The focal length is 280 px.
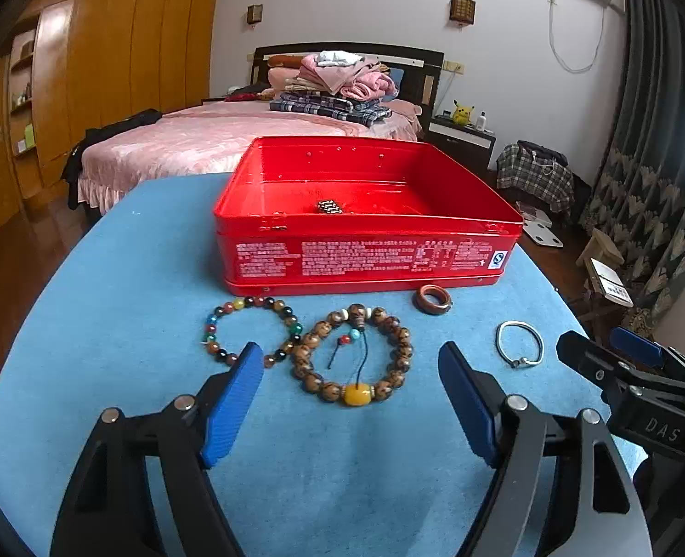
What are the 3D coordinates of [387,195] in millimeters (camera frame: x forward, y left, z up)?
(366, -60, 112)

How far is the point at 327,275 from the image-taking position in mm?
200

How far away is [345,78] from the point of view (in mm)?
1062

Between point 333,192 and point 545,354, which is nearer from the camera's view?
point 545,354

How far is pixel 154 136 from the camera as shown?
2.886ft

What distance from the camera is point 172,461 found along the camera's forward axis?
0.155ft

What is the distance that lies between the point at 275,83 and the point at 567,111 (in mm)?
2198

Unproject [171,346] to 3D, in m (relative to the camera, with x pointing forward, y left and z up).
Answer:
(0.161, 0.115, -0.046)

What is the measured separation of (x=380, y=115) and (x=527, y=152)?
117.1 centimetres

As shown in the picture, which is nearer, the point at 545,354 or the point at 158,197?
the point at 545,354

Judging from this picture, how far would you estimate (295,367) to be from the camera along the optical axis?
0.524 ft

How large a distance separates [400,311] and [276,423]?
118 mm

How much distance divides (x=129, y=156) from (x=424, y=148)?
955 millimetres

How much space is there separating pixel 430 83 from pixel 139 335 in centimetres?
241.6

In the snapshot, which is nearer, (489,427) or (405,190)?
(489,427)

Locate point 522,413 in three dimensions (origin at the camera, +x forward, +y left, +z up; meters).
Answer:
(0.062, -0.051, -0.039)

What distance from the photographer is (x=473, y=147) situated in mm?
1641

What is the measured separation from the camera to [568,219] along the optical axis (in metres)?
1.623

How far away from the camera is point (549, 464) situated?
0.109 meters

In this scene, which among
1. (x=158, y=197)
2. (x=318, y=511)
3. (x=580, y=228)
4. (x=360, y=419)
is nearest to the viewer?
(x=318, y=511)

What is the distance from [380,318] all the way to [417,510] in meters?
0.125

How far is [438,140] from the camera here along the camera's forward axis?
1.731 metres

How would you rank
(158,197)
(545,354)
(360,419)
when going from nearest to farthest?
(360,419)
(545,354)
(158,197)
